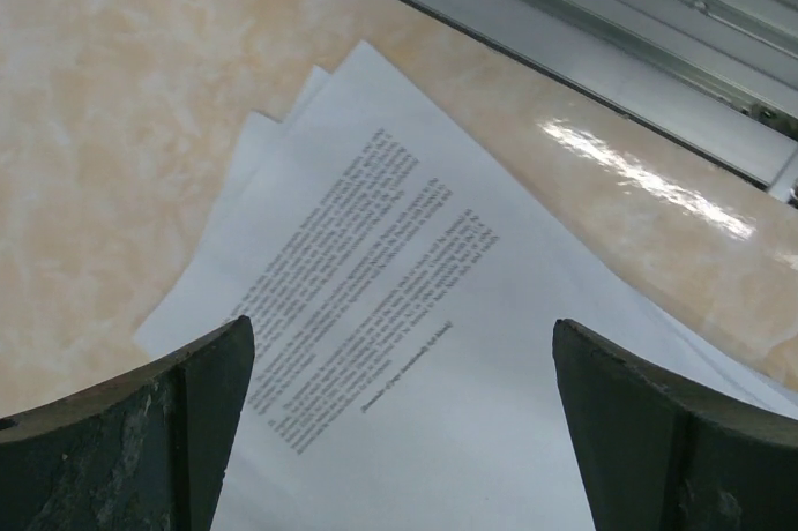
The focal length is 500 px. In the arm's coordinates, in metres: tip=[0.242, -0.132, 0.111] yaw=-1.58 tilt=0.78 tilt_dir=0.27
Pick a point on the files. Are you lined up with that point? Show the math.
Files: at (410, 326)
Spot straight below the gripper: (456, 276)
Offset right in the image: about -0.023 m
Offset up in the image: about -0.027 m
Image right, in the arm's axes = (cos(yaw), sin(yaw)) = (cos(-1.58), sin(-1.58)) = (-0.009, -1.000)
Image up, in the arm's axes = (-sin(yaw), cos(yaw)) = (1.000, -0.009)
Move = offset right * image right + offset up * image up = -0.023 * (-0.009, -1.000) + (-0.027) * (1.000, -0.009) = (-0.027, 0.023) m
Goal = tip + move = (0.242, -0.132) + (-0.027, 0.023) = (0.215, -0.109) m
Length of the move = sqrt((-0.027)^2 + 0.023^2) = 0.035 m
Lined up (within 0.02 m)? 0.035 >= 0.02, so no
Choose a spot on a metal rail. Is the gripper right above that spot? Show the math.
Metal rail: at (664, 47)
Spot straight below the gripper: (456, 276)
Offset right in the image: about 0.090 m
Offset up in the image: about 0.106 m
Image right, in the arm's axes = (cos(yaw), sin(yaw)) = (cos(-1.58), sin(-1.58)) = (-0.009, -1.000)
Image up, in the arm's axes = (-sin(yaw), cos(yaw)) = (1.000, -0.009)
Move = offset right * image right + offset up * image up = 0.090 * (-0.009, -1.000) + 0.106 * (1.000, -0.009) = (0.105, -0.091) m
Goal = tip + move = (0.242, -0.132) + (0.105, -0.091) = (0.347, -0.223) m
Length of the move = sqrt(0.105^2 + (-0.091)^2) = 0.139 m
Lined up (within 0.02 m)? 0.139 >= 0.02, so no
